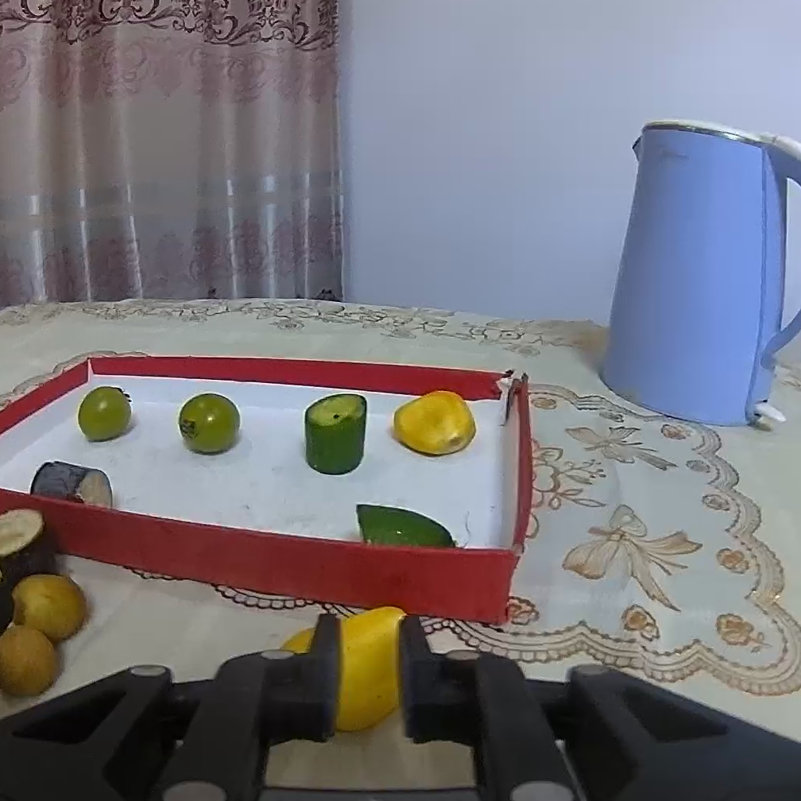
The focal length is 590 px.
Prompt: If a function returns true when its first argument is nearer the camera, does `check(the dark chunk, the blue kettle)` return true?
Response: yes

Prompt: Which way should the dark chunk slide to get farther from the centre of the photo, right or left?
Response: left

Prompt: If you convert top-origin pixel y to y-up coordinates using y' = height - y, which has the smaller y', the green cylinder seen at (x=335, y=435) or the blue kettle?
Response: the green cylinder

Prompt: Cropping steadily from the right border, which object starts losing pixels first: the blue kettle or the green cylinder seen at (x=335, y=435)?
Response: the blue kettle

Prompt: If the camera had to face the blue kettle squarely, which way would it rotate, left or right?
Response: right

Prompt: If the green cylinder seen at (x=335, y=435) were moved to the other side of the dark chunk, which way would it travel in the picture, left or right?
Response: left

